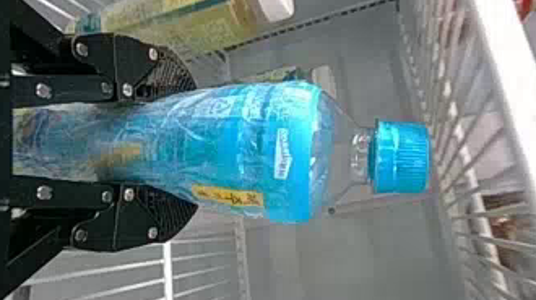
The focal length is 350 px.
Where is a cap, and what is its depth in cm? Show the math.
Location: (398, 150)
Edge pixels: (399, 122), (399, 192)
Size in the image = 192 - 122 = 70 px
Real size ≈ 2.9 cm
Distance = focal length * real size / size in the image = 350 * 2.9 / 70 = 14.5 cm
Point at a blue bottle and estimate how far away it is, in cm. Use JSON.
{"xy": [255, 150], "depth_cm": 13.0}
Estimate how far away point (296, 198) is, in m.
0.132
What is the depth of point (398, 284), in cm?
45.2
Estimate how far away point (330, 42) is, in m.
0.545
